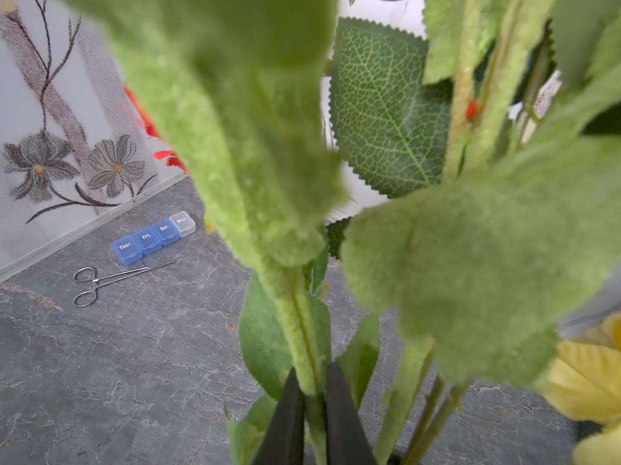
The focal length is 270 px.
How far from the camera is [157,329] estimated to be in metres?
0.377

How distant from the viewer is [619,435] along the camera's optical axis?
0.300ft

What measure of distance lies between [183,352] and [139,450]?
0.099 metres

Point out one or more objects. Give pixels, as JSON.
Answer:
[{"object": "fuzzy green stem", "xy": [295, 320]}]

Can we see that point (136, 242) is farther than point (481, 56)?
Yes

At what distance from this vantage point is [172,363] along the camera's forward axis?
0.354 metres

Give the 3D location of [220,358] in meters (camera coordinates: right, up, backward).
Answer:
(-0.120, -0.157, -0.368)

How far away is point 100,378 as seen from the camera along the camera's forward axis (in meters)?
0.329

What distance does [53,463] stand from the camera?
27.6 centimetres

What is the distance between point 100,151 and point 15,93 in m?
0.122

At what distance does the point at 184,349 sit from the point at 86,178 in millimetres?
324

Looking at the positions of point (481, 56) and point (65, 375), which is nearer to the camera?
point (481, 56)

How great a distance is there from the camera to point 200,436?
0.311 meters

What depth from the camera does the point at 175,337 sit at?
0.375m

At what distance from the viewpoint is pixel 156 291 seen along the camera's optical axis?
1.357 ft

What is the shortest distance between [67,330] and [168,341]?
0.411 feet

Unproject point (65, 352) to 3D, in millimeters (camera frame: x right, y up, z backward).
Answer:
(-301, -137, -340)

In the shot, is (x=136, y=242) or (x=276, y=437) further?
(x=136, y=242)
